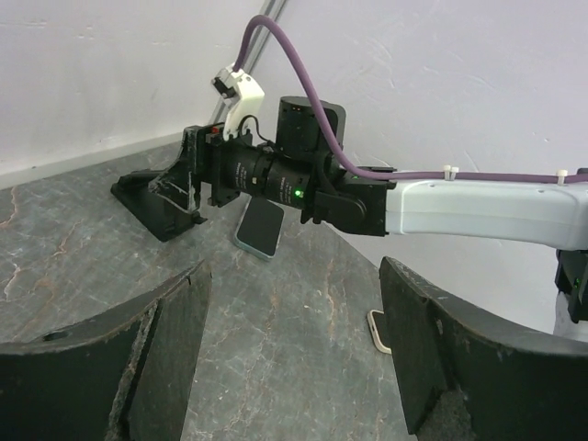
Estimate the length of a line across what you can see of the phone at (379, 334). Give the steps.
Real span ≈ 7.6 cm
Edge pixels: (374, 310), (384, 353)
Span in the image = √((384 − 374)² + (353 − 310)²) = 44 px
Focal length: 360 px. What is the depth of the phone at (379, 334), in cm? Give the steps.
Depth = focal length × real span / span in the image = 360 × 7.6 / 44 = 62.2 cm
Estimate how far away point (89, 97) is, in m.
0.492
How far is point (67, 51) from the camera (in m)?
0.420
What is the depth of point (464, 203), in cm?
33.7
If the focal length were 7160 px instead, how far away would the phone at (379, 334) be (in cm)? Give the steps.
Depth = focal length × real span / span in the image = 7160 × 7.6 / 44 = 1236.7 cm
